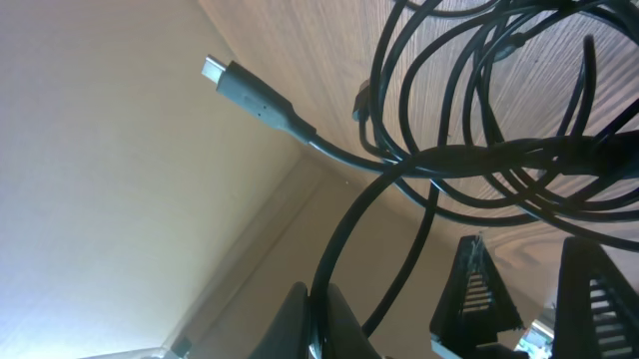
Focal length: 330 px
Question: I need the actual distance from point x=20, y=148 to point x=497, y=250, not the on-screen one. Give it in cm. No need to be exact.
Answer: 81 cm

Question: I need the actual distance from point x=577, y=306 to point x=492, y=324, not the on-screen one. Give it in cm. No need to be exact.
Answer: 11 cm

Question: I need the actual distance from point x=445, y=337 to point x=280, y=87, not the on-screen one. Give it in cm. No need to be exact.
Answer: 51 cm

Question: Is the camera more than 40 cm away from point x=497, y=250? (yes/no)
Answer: Yes

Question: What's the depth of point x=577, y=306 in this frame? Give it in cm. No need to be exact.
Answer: 14 cm

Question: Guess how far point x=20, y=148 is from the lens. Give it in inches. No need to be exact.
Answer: 17 in

